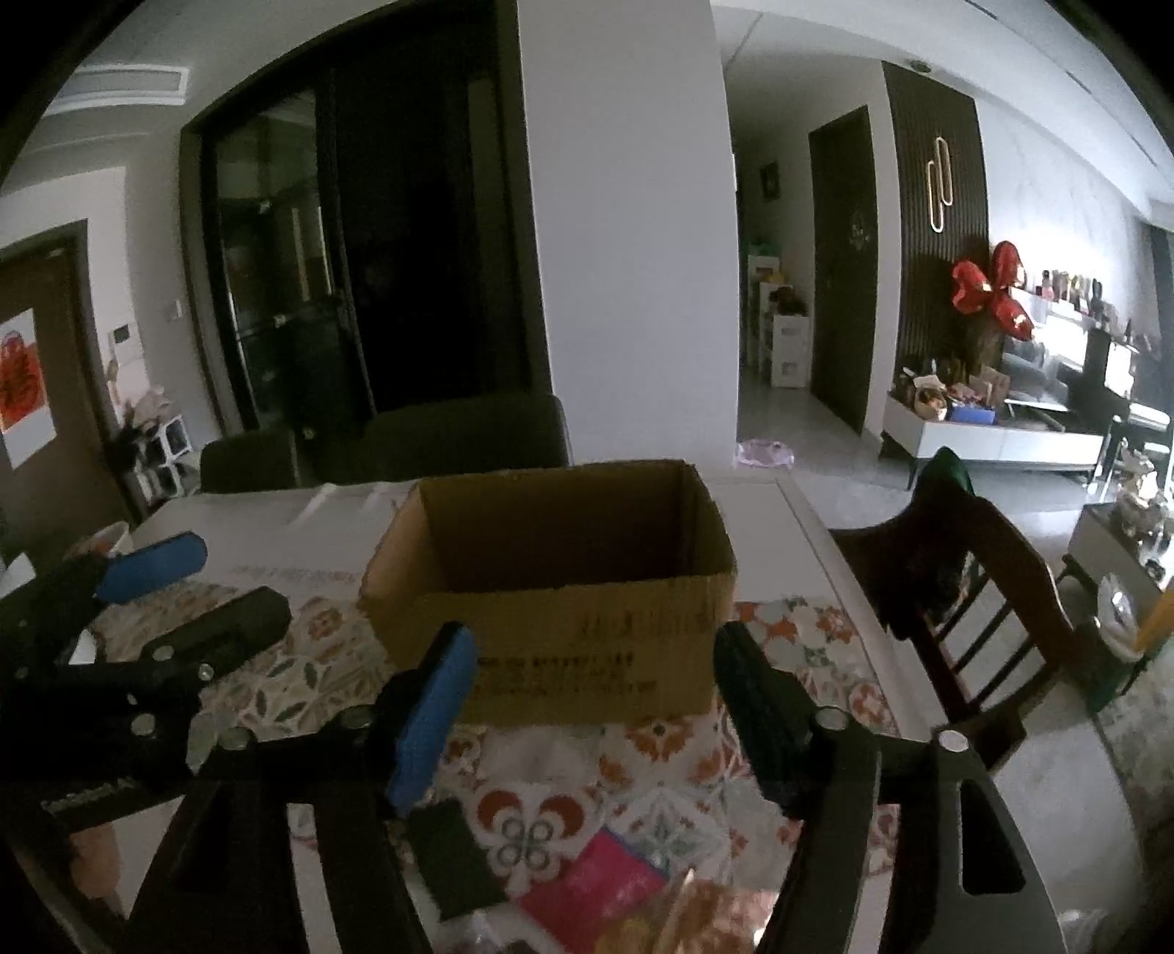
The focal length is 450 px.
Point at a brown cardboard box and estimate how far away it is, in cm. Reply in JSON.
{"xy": [523, 541], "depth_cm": 39.4}
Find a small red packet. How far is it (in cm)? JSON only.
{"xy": [609, 879], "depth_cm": 19.7}
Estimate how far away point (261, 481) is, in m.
0.764
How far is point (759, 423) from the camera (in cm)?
269.5
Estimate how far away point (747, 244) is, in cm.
343.5
